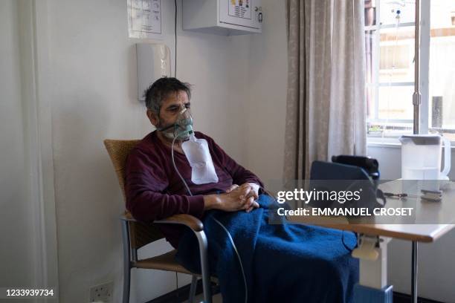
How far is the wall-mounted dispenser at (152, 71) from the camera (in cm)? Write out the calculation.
Edges: (141, 42), (143, 101)
Real span ≈ 28.5 cm
Span in the image = √((143 - 141)² + (101 - 42)²) = 59 px
Focal length ≈ 500 px
Depth = focal length · real span / span in the image = 500 · 28.5 / 59 = 241.5 cm
